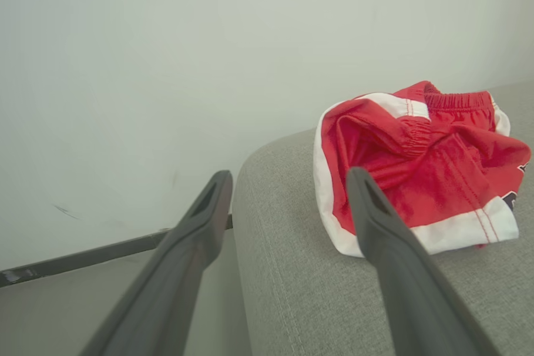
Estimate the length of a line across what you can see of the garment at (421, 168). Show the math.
True size ≈ 17.5 cm
Edge pixels: (315, 187), (529, 149)
Size in the image = √((529 − 315)² + (187 − 149)²) = 217 px
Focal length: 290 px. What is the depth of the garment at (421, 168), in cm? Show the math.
Distance = focal length × true size / size in the image = 290 × 17.5 / 217 = 23.4 cm
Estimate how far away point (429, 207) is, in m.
0.218
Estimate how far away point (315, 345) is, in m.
0.205
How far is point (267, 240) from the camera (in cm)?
30.4
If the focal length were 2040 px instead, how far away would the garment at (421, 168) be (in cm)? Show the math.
Distance = focal length × true size / size in the image = 2040 × 17.5 / 217 = 164.5 cm
